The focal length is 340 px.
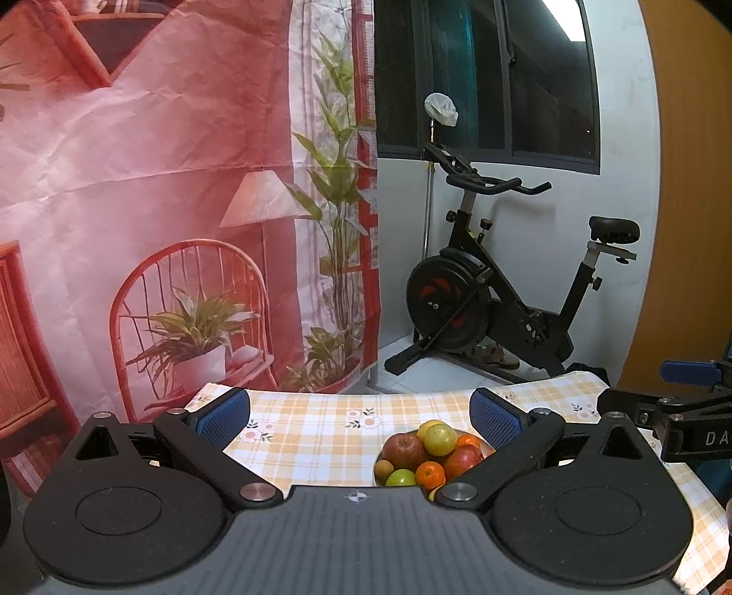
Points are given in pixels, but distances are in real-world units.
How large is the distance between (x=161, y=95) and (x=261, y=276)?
484 mm

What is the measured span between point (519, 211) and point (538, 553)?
1658 mm

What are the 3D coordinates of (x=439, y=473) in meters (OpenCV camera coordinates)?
(0.106, 0.210, 0.397)

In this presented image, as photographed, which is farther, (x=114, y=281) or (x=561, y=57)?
(x=561, y=57)

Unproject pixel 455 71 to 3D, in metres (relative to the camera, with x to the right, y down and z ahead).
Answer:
(0.572, -1.393, 1.580)

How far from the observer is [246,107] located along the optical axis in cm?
63.7

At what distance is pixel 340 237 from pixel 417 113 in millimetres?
1230

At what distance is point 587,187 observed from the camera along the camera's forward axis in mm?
1150

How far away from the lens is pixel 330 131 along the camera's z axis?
2.843 ft

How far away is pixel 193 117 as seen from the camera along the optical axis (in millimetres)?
545

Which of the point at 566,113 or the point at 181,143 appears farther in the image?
the point at 566,113

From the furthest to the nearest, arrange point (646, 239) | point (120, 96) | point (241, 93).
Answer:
point (646, 239) → point (241, 93) → point (120, 96)

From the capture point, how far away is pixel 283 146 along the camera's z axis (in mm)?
753

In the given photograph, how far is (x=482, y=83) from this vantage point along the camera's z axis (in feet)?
4.874

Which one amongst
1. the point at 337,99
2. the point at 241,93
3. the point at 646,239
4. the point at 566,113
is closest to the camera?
the point at 241,93

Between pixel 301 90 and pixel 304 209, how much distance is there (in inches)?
12.92

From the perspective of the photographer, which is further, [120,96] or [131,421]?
[131,421]

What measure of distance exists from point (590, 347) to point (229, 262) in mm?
1517

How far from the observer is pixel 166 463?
0.277 feet

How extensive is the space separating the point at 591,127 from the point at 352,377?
1514 millimetres

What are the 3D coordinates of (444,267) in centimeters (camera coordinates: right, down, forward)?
(39.5, -19.5, 150.4)

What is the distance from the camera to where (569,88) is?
43.51 inches

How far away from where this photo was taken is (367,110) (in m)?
0.964
